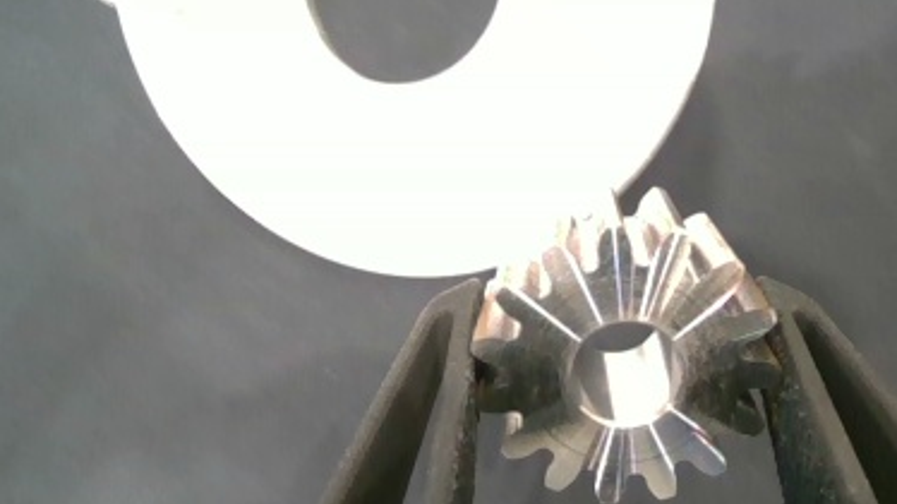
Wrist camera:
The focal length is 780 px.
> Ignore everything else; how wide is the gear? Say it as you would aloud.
forty-one millimetres
